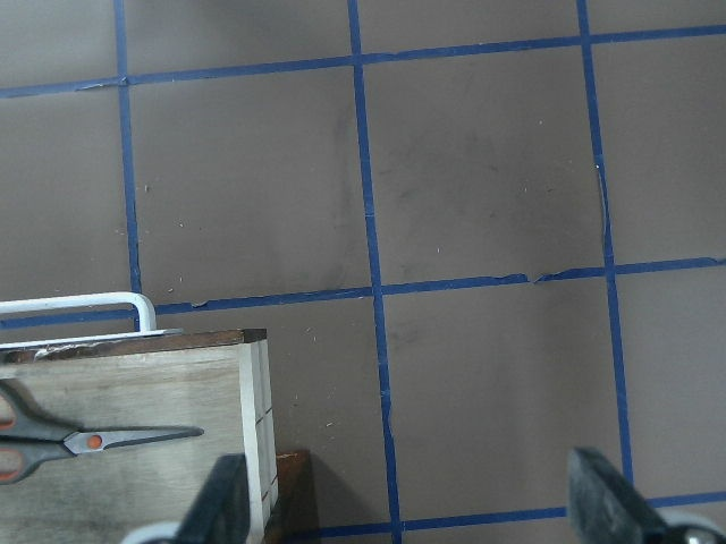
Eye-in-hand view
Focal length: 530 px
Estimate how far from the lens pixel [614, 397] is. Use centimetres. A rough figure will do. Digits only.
53
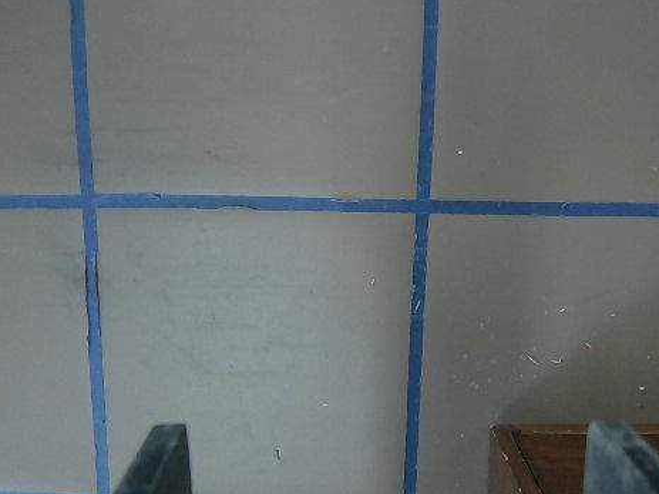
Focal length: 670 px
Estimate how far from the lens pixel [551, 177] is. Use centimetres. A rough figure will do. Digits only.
46
